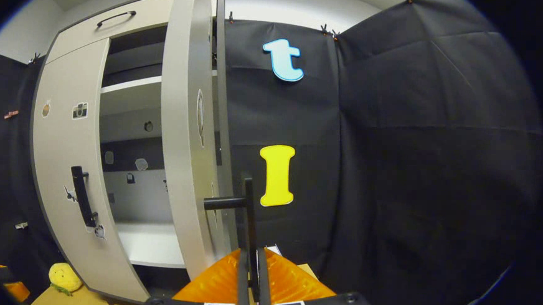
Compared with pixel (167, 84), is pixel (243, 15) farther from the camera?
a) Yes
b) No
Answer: a)
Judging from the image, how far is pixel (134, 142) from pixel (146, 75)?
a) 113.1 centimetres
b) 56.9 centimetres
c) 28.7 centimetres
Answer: c)
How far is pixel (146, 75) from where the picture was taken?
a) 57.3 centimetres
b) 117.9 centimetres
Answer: a)
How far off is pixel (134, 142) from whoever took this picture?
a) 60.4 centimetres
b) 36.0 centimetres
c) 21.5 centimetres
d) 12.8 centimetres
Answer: a)
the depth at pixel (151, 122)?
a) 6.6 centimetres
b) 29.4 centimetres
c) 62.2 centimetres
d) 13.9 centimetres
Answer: c)
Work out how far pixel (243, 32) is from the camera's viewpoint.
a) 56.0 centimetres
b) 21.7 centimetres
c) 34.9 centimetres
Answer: a)
